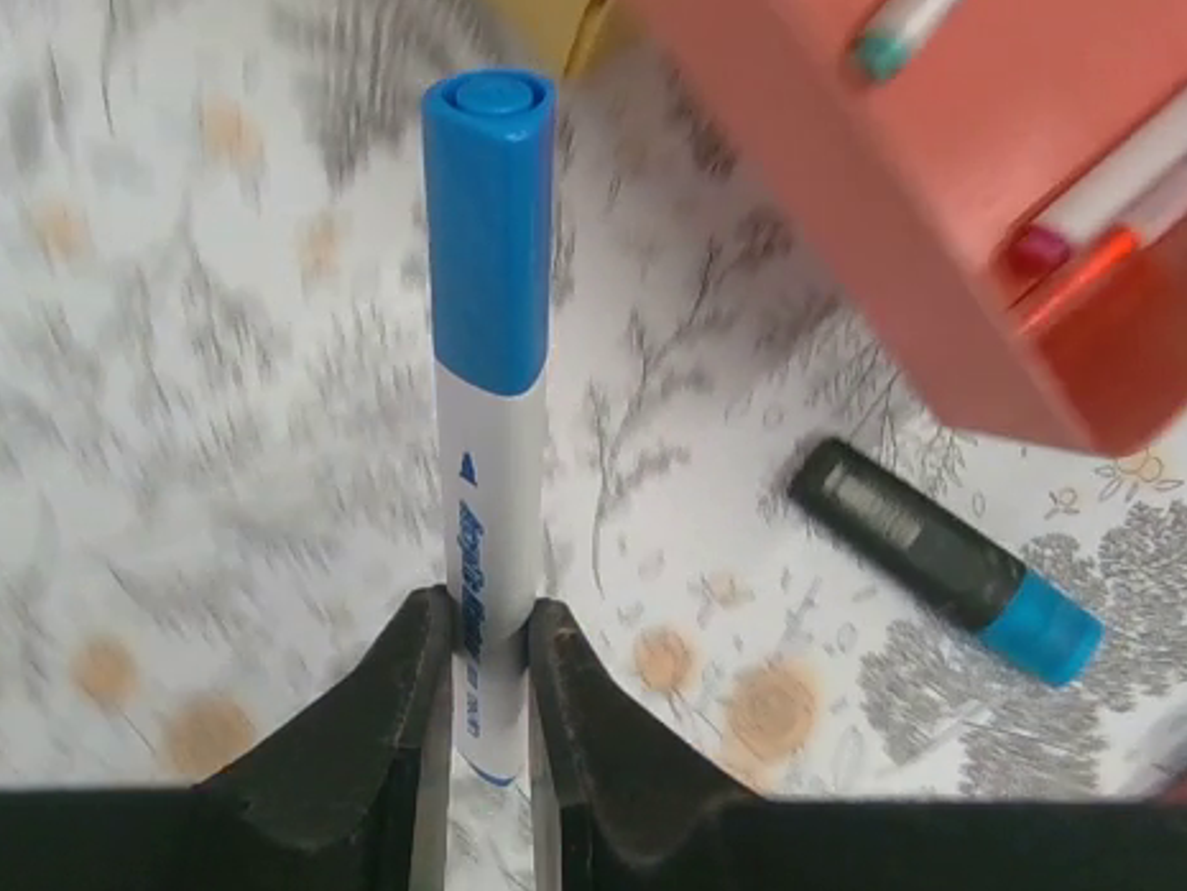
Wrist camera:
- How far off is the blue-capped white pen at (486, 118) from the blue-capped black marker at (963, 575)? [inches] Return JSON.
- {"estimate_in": 10.4}
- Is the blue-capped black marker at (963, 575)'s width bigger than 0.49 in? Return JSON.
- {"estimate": true}
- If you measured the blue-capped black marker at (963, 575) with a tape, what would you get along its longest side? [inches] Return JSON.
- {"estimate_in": 4.2}
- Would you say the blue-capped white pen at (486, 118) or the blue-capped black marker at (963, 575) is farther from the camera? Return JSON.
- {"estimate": "blue-capped black marker"}
